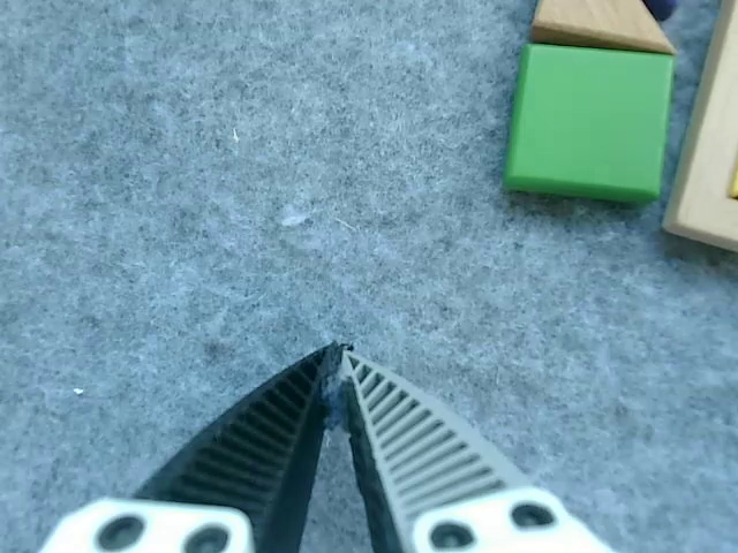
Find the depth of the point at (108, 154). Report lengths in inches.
From where the picture was taken, the point at (108, 154) is about 5.7 in away.
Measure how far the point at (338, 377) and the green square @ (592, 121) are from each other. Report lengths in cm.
The direct distance between the point at (338, 377) and the green square @ (592, 121) works out to 8.3 cm.
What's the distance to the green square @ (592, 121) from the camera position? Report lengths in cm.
From the viewpoint of this photo, the green square @ (592, 121) is 12.2 cm away.
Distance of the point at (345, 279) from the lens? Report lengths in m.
The z-distance from the camera to the point at (345, 279) is 0.134 m.
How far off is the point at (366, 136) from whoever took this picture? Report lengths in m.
Along the camera's viewing axis, the point at (366, 136) is 0.137 m out.
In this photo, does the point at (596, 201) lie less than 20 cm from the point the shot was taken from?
Yes
